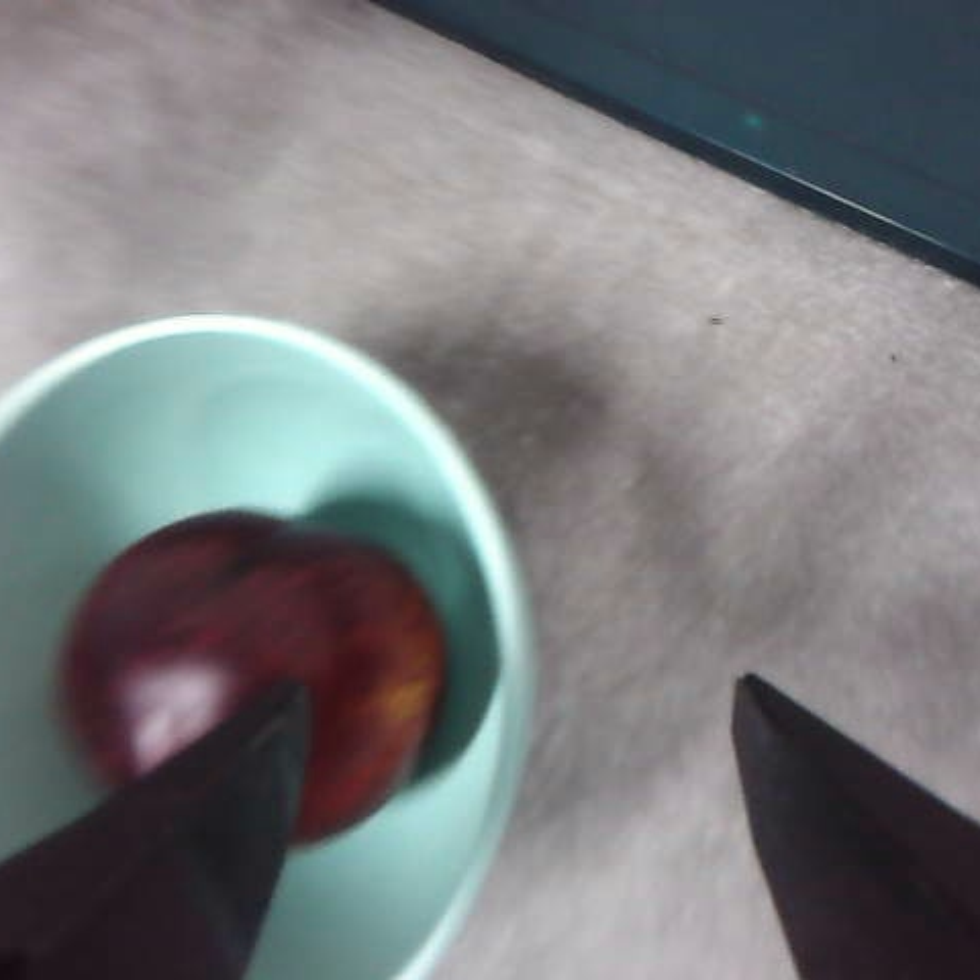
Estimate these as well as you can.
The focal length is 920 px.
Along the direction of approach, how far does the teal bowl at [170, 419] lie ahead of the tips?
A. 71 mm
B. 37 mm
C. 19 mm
A. 71 mm
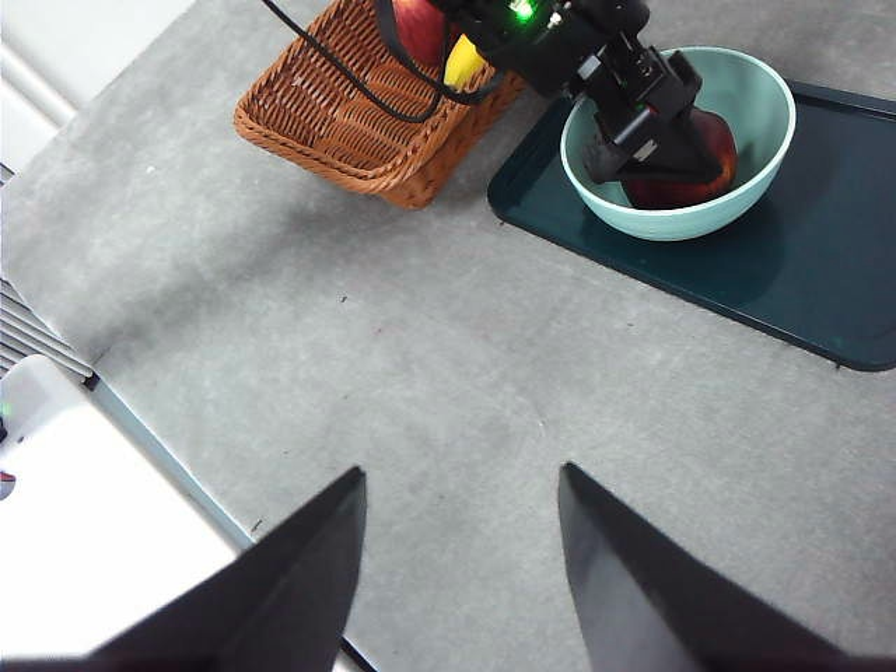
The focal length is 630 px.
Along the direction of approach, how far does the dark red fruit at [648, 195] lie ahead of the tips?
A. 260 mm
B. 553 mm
A. 260 mm
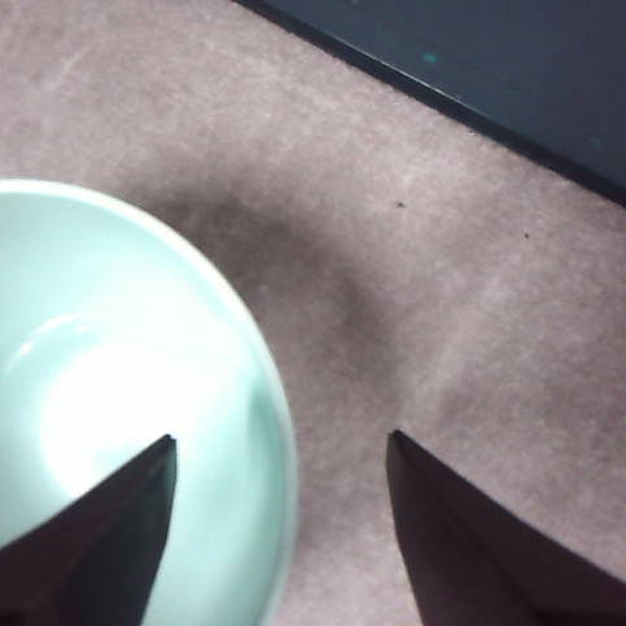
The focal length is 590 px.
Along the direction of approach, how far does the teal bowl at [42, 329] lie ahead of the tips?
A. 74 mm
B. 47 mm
B. 47 mm
